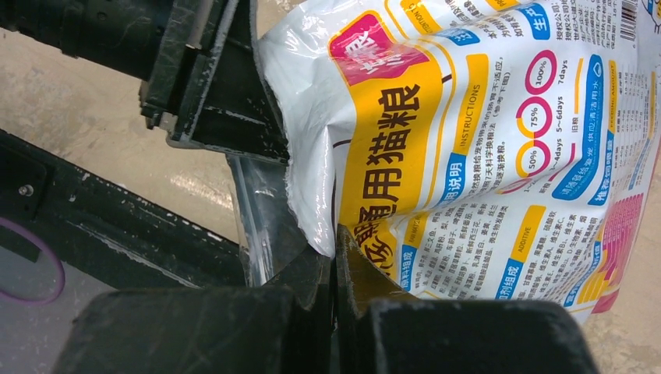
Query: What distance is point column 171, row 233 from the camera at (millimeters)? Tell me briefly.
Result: Seen from the camera, point column 171, row 233 lies at a depth of 379 millimeters.
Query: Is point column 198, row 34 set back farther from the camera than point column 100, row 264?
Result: no
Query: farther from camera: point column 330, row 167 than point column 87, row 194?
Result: no
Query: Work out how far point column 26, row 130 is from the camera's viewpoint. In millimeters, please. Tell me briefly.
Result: The estimated depth of point column 26, row 130 from the camera is 393 millimeters.
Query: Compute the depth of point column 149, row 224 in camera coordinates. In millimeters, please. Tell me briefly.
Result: Seen from the camera, point column 149, row 224 lies at a depth of 381 millimeters.
